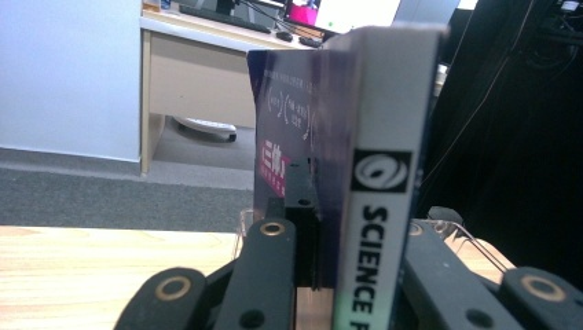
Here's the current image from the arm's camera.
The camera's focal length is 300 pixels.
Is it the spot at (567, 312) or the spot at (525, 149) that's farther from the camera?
The spot at (525, 149)
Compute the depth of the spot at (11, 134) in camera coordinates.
4.1 ft
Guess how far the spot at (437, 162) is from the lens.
4.7 ft
